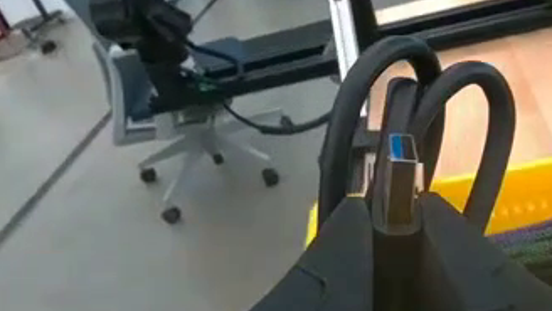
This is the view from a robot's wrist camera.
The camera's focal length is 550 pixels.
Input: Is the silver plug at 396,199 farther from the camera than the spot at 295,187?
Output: Nope
